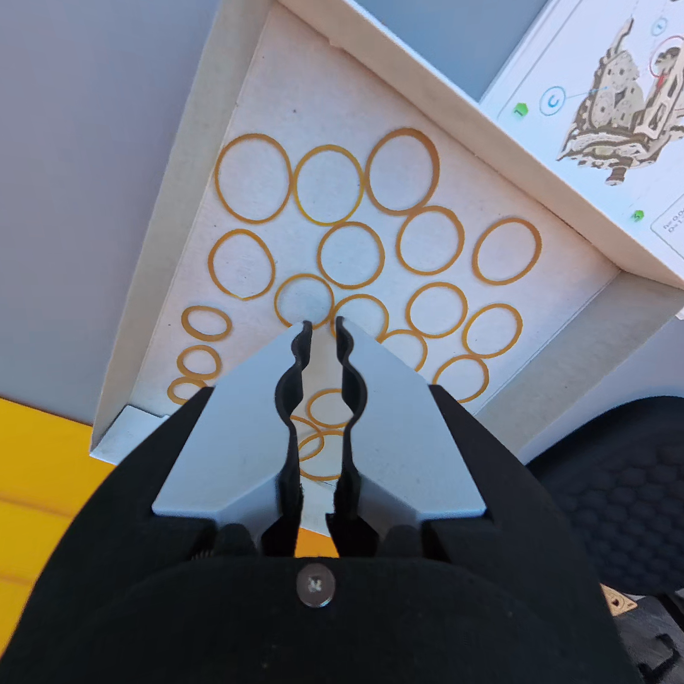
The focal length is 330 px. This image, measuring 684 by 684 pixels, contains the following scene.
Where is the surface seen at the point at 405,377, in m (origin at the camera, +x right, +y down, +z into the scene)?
(0.019, 0.011, 0.099)

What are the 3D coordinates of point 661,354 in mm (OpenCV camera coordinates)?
(160, 7, 174)

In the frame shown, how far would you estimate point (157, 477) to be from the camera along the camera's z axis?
0.223 feet

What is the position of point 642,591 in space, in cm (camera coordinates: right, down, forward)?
(21.7, 18.1, 24.4)

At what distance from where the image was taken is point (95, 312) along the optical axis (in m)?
0.15

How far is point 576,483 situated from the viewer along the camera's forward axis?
0.625ft

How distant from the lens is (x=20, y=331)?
149 millimetres

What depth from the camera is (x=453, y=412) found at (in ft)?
0.29

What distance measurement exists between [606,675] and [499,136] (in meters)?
0.12

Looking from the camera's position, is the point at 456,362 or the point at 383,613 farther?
the point at 456,362

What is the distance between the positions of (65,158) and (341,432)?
6.69 inches

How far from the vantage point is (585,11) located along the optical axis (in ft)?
0.36

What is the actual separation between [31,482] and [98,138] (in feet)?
0.47

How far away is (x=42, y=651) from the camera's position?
43mm

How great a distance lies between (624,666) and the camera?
4.5cm

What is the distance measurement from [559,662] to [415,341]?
0.420 ft

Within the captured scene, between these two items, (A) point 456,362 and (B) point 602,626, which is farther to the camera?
(A) point 456,362

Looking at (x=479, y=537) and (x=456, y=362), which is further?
(x=456, y=362)

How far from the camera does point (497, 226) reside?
14.0 centimetres

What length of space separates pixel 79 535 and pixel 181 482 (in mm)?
18

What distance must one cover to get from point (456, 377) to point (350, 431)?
11.0cm
